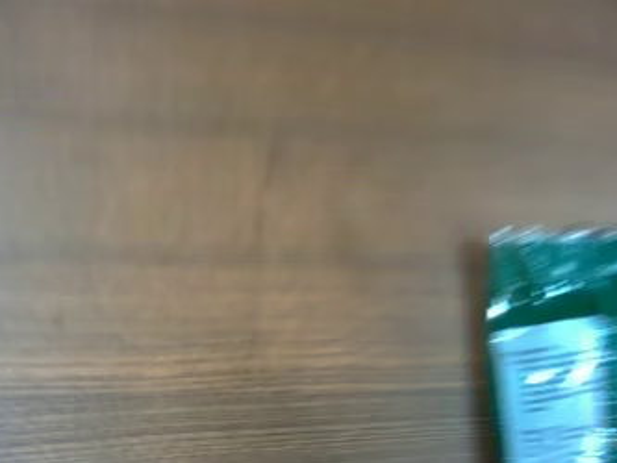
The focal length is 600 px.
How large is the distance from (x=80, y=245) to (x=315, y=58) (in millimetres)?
123

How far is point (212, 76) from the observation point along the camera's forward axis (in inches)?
9.67

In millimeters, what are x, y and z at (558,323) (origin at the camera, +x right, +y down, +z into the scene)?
(114, 42, 270)

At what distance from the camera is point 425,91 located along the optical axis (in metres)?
0.27

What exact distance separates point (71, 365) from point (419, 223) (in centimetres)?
15.5

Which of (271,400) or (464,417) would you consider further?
(464,417)

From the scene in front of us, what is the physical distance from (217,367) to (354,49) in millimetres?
146

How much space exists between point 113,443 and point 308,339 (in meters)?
0.09

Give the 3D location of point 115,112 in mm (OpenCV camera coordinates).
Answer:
(-74, -46, 235)

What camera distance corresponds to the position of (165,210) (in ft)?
0.78

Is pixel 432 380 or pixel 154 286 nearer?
pixel 154 286

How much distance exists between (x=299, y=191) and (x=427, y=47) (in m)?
0.09

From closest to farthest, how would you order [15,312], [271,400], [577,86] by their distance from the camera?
[15,312]
[271,400]
[577,86]

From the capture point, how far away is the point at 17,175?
225 mm

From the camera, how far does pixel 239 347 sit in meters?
0.24

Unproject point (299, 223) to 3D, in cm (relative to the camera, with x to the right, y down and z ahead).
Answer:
(-0.4, -0.3, 25.2)

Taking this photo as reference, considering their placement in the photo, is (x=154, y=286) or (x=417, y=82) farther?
(x=417, y=82)

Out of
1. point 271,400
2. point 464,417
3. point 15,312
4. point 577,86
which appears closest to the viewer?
point 15,312

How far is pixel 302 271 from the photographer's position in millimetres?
251

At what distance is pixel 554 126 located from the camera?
287mm

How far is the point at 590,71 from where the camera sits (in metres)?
0.29

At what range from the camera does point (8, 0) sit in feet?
0.75

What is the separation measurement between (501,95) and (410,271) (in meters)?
0.09
